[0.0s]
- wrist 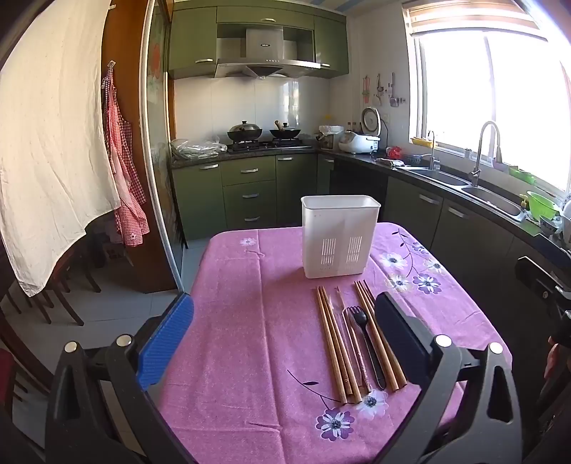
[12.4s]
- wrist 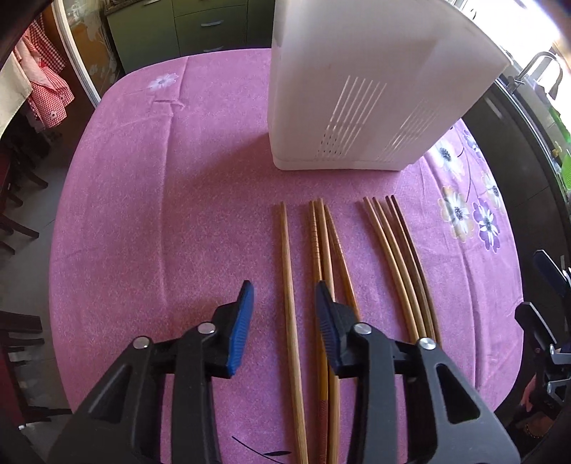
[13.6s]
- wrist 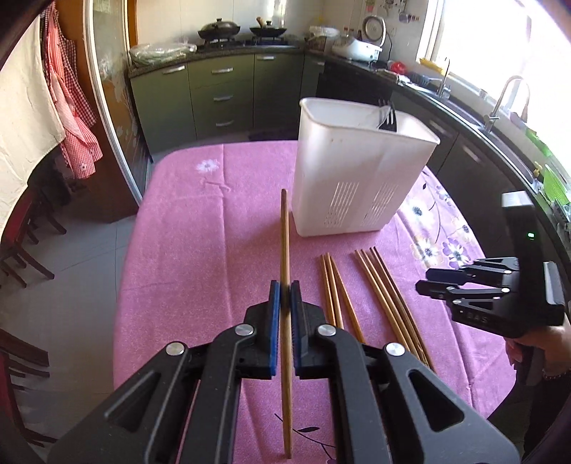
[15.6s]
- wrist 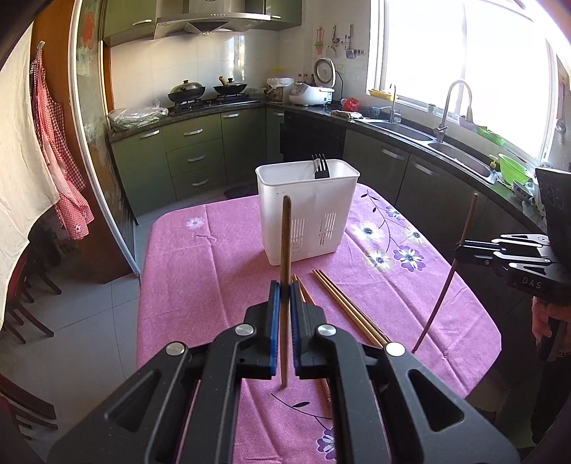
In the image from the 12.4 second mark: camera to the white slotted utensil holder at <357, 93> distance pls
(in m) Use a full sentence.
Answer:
The estimated depth of the white slotted utensil holder at <357, 93> from the camera is 0.09m.
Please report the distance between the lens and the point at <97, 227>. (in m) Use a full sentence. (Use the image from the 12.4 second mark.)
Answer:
The point at <97, 227> is at a depth of 0.14m.
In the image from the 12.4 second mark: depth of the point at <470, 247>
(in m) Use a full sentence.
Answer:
The point at <470, 247> is at a depth of 0.17m.
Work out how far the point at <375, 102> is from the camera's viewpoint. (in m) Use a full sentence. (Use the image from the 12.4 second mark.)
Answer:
The camera depth at the point at <375, 102> is 0.10m.
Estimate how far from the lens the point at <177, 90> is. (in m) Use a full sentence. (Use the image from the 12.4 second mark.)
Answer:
The camera sees the point at <177, 90> at a depth of 0.19m.
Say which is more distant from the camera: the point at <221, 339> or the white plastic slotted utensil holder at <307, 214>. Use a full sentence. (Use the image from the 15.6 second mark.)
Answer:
Of the point at <221, 339> and the white plastic slotted utensil holder at <307, 214>, the one farther from the camera is the white plastic slotted utensil holder at <307, 214>.
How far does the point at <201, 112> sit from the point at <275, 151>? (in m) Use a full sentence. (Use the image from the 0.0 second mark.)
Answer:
Measured in 3D, the distance from the point at <275, 151> to the point at <201, 112> is 0.91m.
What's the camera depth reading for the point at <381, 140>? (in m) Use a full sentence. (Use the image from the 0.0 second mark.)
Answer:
From the look of it, the point at <381, 140> is 1.66m from the camera.
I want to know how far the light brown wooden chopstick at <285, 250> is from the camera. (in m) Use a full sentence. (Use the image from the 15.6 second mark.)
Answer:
The camera sees the light brown wooden chopstick at <285, 250> at a depth of 0.13m.
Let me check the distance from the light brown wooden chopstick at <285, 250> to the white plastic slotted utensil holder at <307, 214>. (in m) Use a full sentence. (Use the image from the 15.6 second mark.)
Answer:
The 3D distance between the light brown wooden chopstick at <285, 250> and the white plastic slotted utensil holder at <307, 214> comes to 0.19m.
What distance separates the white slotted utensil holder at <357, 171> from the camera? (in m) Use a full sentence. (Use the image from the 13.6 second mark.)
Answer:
The camera is separated from the white slotted utensil holder at <357, 171> by 0.19m.
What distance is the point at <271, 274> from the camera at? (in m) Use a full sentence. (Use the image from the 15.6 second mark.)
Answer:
Along the camera's viewing axis, the point at <271, 274> is 0.36m out.
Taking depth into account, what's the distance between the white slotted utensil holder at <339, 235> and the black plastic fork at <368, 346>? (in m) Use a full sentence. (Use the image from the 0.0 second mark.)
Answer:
A straight line from the white slotted utensil holder at <339, 235> to the black plastic fork at <368, 346> would be 0.20m long.
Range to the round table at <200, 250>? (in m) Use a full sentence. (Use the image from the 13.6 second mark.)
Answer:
From the look of it, the round table at <200, 250> is 0.26m from the camera.
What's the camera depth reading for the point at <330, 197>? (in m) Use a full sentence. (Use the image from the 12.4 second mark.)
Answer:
From the look of it, the point at <330, 197> is 0.17m from the camera.
